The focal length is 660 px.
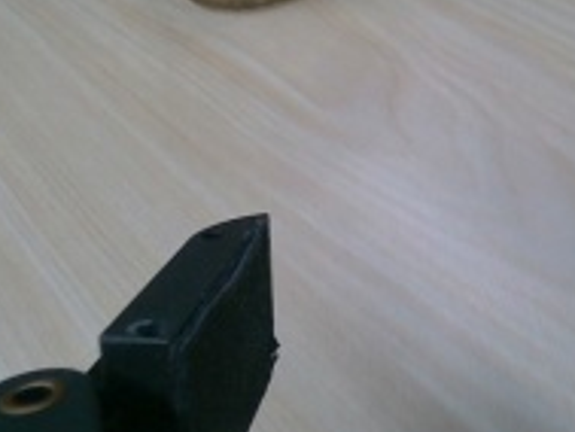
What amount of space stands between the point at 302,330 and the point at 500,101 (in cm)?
8.6

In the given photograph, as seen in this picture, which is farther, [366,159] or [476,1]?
[476,1]

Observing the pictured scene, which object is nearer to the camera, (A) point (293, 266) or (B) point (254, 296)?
(B) point (254, 296)

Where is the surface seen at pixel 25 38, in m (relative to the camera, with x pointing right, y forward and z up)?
(-0.096, 0.267, 0.067)

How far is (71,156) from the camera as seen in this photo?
0.22 metres

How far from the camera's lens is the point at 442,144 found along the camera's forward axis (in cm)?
18.2

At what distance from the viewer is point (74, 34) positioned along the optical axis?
0.853 ft

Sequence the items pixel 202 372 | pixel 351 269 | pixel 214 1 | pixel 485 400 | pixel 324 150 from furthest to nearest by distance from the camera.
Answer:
pixel 214 1 > pixel 324 150 > pixel 351 269 > pixel 485 400 > pixel 202 372

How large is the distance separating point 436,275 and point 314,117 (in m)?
0.07

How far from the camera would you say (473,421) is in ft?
0.45

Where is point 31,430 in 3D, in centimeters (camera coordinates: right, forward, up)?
(-2.3, 6.5, -1.9)

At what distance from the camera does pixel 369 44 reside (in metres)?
0.21

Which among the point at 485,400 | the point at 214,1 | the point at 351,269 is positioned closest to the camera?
the point at 485,400

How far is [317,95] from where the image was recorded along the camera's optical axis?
20.7 centimetres

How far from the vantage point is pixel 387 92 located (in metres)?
0.20

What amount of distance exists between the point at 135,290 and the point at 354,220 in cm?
6.0

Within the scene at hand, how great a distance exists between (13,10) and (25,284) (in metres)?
0.14

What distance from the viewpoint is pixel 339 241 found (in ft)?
0.57

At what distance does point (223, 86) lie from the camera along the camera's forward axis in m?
0.22

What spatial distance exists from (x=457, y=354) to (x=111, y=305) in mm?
91

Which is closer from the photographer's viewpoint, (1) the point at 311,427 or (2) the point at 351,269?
(1) the point at 311,427

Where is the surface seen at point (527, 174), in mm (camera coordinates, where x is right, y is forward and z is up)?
(63, 167, 11)

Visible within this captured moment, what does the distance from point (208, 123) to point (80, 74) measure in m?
0.06
